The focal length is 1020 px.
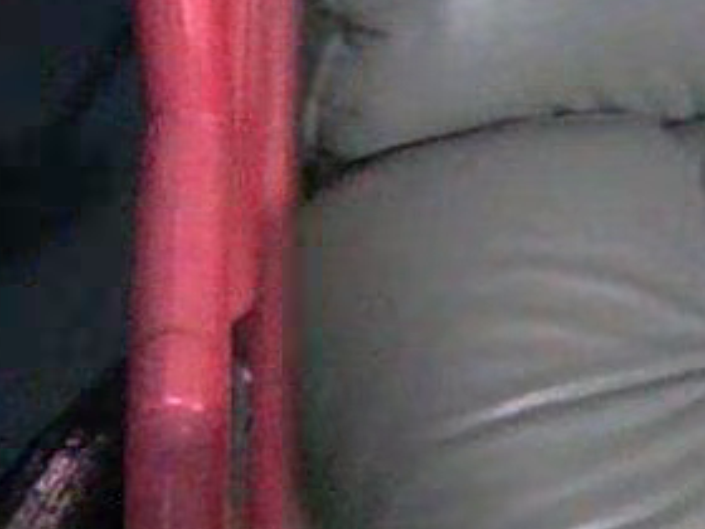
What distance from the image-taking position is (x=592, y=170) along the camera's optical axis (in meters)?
0.51

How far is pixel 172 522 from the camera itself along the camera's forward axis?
0.216 ft

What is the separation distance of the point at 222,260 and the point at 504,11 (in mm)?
412

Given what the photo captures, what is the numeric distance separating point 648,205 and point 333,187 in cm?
15.9

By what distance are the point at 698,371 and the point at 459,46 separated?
0.20m

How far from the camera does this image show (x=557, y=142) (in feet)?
1.67

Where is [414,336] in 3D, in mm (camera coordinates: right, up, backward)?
(29, -33, -473)

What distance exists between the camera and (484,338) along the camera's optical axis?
0.47 m

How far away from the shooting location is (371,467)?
472mm

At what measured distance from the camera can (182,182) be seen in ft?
0.23

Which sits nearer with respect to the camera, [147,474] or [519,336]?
[147,474]

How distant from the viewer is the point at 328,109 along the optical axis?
48.3cm

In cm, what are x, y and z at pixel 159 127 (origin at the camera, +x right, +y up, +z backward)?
(-1.3, 0.9, -7.0)

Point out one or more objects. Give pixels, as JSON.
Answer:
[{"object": "glossy red plastic hanger", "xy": [195, 353]}]

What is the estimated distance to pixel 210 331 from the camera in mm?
67

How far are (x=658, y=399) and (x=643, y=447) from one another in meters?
0.03
